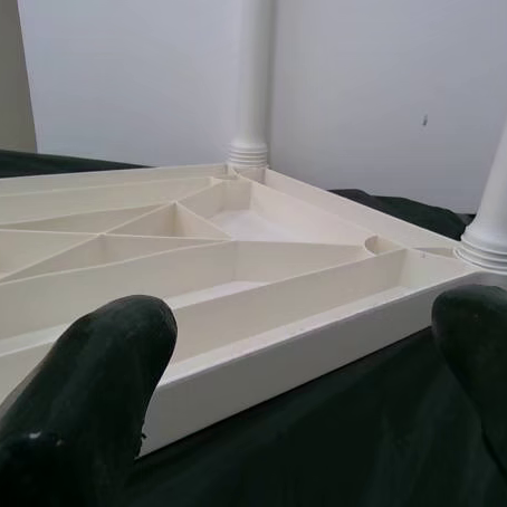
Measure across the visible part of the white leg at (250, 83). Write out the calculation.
Actual size: about 3.5 cm
Edge pixels: (239, 83), (271, 84)
Size in the image = sqrt((271 - 239)^2 + (84 - 83)^2) = 32 px
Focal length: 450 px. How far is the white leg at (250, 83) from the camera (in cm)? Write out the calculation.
Depth = focal length * actual size / size in the image = 450 * 3.5 / 32 = 49.2 cm
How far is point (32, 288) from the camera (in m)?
0.238
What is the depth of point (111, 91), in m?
0.563
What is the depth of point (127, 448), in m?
0.073
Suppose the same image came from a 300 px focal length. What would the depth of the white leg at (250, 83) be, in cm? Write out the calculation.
Depth = focal length * actual size / size in the image = 300 * 3.5 / 32 = 32.8 cm
